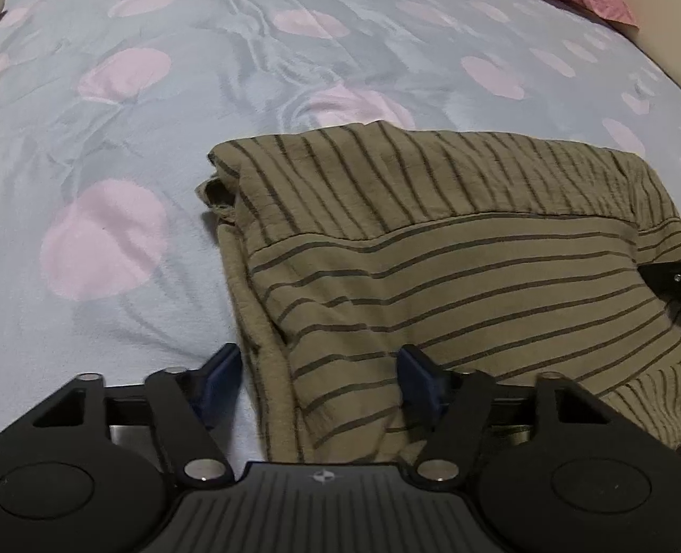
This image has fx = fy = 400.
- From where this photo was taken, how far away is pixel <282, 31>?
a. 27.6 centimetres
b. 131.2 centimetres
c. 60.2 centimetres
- a.
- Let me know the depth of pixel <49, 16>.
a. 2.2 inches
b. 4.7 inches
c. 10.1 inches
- c.
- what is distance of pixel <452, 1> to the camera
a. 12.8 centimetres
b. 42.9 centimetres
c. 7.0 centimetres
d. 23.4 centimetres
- b.
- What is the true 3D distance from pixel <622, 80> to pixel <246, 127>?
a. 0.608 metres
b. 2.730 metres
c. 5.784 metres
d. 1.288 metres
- a.
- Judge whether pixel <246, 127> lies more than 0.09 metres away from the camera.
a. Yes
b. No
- a.
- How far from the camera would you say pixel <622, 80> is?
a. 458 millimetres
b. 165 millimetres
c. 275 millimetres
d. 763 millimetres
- a.
